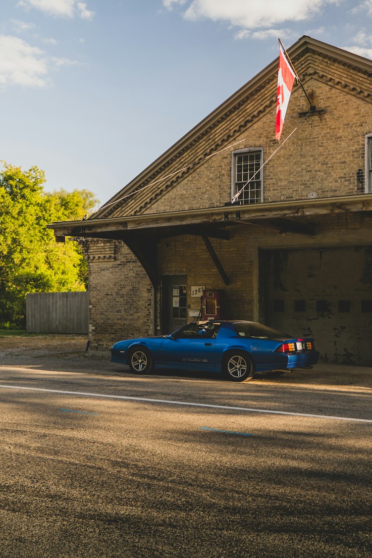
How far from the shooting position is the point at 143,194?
20108 millimetres

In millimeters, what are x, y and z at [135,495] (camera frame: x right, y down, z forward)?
(-399, 1715, 4927)

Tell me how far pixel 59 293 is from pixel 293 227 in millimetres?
21446

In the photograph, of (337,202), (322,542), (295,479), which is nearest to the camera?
(322,542)

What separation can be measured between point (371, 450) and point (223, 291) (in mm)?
11704

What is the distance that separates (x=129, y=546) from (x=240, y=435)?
336 centimetres

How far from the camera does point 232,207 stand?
14784 millimetres

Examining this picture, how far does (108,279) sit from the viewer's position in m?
20.3

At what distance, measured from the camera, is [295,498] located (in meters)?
4.80

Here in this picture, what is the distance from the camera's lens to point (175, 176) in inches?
767

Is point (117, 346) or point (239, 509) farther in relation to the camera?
point (117, 346)

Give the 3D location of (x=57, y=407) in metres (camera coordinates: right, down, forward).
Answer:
(-1.85, 1.86, 8.95)

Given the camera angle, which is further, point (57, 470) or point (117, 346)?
point (117, 346)

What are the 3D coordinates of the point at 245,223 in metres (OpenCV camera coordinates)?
(1.57, -1.46, 15.96)

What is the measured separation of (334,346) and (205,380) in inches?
216

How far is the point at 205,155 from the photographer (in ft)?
62.1

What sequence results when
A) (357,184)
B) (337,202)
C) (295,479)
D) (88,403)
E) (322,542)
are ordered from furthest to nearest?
(357,184)
(337,202)
(88,403)
(295,479)
(322,542)

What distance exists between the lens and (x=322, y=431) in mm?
7393

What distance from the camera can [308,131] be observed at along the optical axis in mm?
17027

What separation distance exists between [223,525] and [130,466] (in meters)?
1.70

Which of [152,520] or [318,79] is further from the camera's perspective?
[318,79]

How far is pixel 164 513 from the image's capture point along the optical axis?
451 cm

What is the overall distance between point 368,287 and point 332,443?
10.3 meters
